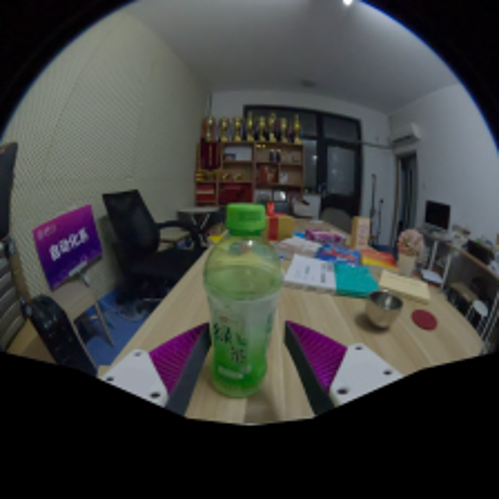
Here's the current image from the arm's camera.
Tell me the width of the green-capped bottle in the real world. About 2.2 inches
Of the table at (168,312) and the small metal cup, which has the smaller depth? The small metal cup
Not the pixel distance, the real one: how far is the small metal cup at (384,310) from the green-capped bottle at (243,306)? About 10.9 inches
